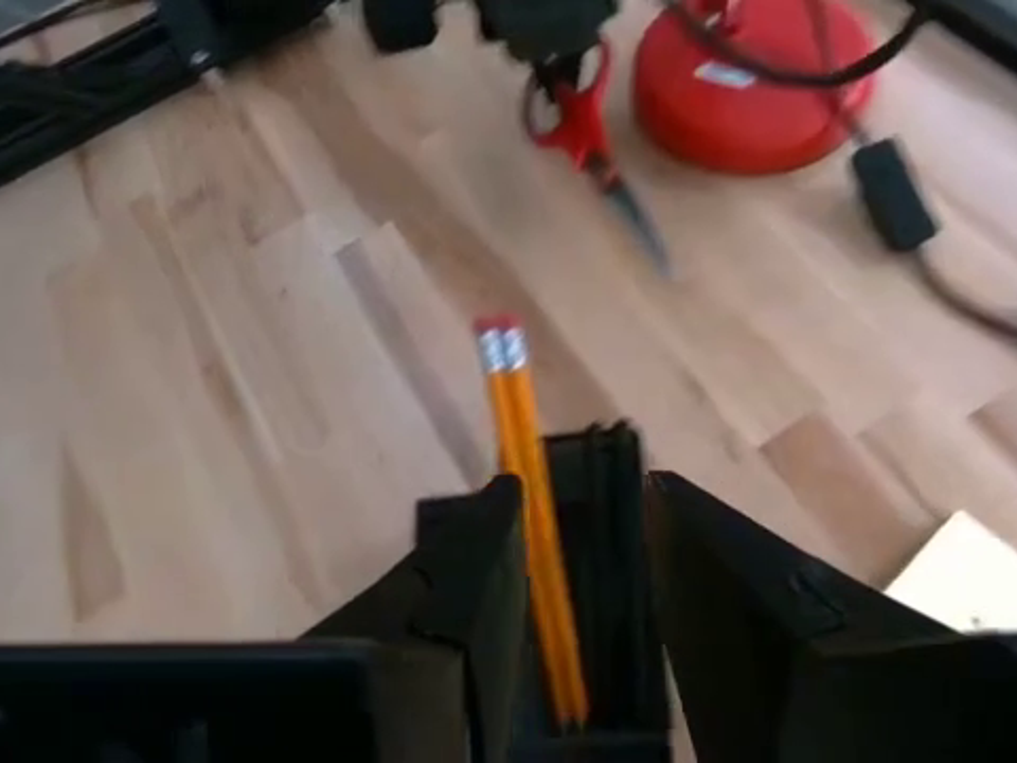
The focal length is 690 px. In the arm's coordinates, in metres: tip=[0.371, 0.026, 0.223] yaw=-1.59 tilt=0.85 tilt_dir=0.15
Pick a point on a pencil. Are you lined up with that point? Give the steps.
Pencil: pixel (492, 342)
Going straight down, the gripper lands at: (640, 639)
Error right in the picture ≈ -0.042 m
Error up in the picture ≈ 0.089 m
Picture right, in the arm's axes = (cos(yaw), sin(yaw)) = (cos(-1.59), sin(-1.59)) = (-0.019, -1.000)
Picture up, in the arm's axes = (-sin(yaw), cos(yaw)) = (1.000, -0.019)
Move = error right × picture right + error up × picture up = -0.042 × (-0.019, -1.000) + 0.089 × (1.000, -0.019) = (0.090, 0.040) m
Goal = tip + move = (0.371, 0.026) + (0.090, 0.040) = (0.461, 0.066) m
Length of the move = √(0.090² + 0.040²) = 0.098 m
Lined up (within 0.02 m)? 0.098 ≥ 0.02, so no
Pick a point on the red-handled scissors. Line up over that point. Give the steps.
Red-handled scissors: pixel (577, 130)
Going straight down, the gripper lands at: (640, 639)
Error right in the picture ≈ -0.019 m
Error up in the picture ≈ 0.298 m
Picture right, in the arm's axes = (cos(yaw), sin(yaw)) = (cos(-1.59), sin(-1.59)) = (-0.019, -1.000)
Picture up, in the arm's axes = (-sin(yaw), cos(yaw)) = (1.000, -0.019)
Move = error right × picture right + error up × picture up = -0.019 × (-0.019, -1.000) + 0.298 × (1.000, -0.019) = (0.298, 0.013) m
Goal = tip + move = (0.371, 0.026) + (0.298, 0.013) = (0.669, 0.039) m
Length of the move = √(0.298² + 0.013²) = 0.298 m
Lined up before the move (within 0.02 m)? 0.298 ≥ 0.02, so no
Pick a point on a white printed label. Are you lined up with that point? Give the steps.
White printed label: pixel (712, 71)
Going straight down, the gripper lands at: (640, 639)
Error right in the picture ≈ 0.066 m
Error up in the picture ≈ 0.331 m
Picture right, in the arm's axes = (cos(yaw), sin(yaw)) = (cos(-1.59), sin(-1.59)) = (-0.019, -1.000)
Picture up, in the arm's axes = (-sin(yaw), cos(yaw)) = (1.000, -0.019)
Move = error right × picture right + error up × picture up = 0.066 × (-0.019, -1.000) + 0.331 × (1.000, -0.019) = (0.330, -0.072) m
Goal = tip + move = (0.371, 0.026) + (0.330, -0.072) = (0.701, -0.046) m
Length of the move = √(0.330² + (-0.072)²) = 0.338 m
Lined up (within 0.02 m)? 0.338 ≥ 0.02, so no
